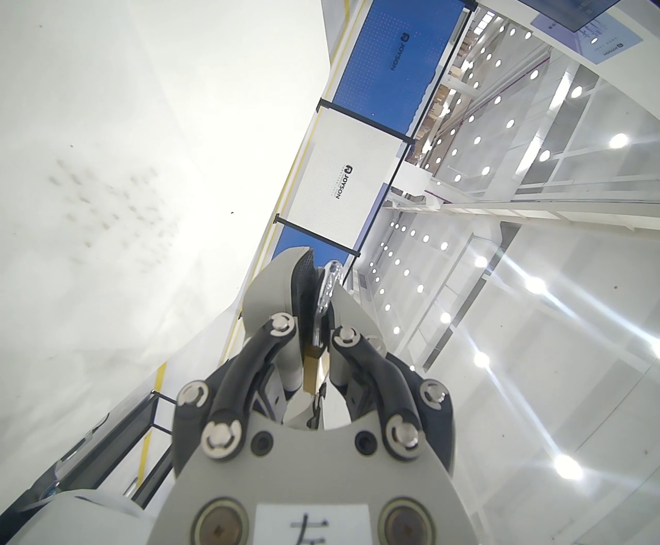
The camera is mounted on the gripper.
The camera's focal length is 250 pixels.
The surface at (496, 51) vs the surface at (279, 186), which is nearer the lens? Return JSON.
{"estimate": "surface at (279, 186)"}
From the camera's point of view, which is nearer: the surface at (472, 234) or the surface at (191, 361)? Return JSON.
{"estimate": "surface at (191, 361)"}
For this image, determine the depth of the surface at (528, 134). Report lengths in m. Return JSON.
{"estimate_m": 8.11}
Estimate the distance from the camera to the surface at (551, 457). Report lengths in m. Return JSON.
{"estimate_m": 5.19}
